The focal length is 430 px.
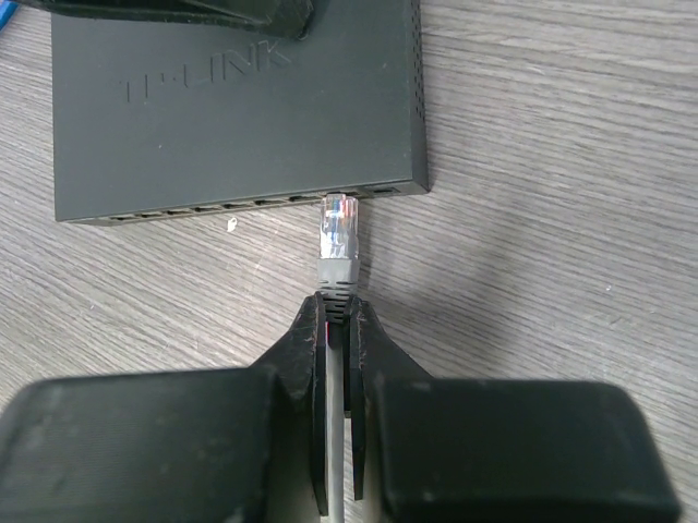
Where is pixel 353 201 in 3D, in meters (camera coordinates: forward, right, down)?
(0.149, 0.001, -0.021)

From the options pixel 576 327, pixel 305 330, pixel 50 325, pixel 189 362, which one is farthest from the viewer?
pixel 50 325

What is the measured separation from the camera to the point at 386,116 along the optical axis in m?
0.13

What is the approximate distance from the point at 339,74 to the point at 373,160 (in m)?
0.03

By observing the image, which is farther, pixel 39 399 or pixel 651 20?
pixel 651 20

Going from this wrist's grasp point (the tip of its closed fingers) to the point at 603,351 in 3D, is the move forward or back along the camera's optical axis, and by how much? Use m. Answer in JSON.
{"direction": "back", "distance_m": 0.018}

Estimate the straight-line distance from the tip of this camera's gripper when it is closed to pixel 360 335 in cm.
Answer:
4.1

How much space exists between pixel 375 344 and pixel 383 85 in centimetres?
8.0

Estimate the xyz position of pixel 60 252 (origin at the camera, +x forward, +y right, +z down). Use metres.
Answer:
(0.219, -0.150, -0.005)

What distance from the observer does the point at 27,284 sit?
0.23 metres

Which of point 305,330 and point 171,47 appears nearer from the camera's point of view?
point 305,330

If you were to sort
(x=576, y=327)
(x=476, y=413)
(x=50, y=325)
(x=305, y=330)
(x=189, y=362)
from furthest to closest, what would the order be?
(x=50, y=325) > (x=189, y=362) > (x=576, y=327) > (x=305, y=330) > (x=476, y=413)

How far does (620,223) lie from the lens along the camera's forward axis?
0.13 metres

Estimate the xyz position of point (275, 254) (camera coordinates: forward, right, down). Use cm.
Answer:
(17.3, -3.0, -0.3)

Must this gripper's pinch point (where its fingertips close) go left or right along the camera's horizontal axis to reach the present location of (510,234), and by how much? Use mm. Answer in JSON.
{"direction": "right", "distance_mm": 56}

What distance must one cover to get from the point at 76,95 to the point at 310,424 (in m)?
0.18

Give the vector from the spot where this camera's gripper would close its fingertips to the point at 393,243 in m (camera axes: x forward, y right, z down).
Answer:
(0.006, 0.018, -0.024)

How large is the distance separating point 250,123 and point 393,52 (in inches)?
2.11

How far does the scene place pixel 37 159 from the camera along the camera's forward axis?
0.744 feet

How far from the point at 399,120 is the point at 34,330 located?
22.2 centimetres

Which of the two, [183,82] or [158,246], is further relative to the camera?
[158,246]

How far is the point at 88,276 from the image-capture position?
21.1cm

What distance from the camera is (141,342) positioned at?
0.651 ft

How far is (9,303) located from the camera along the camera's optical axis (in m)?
0.23

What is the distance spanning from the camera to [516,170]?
0.14 meters

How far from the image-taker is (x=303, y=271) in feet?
0.55

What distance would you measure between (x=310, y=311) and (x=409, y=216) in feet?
0.17
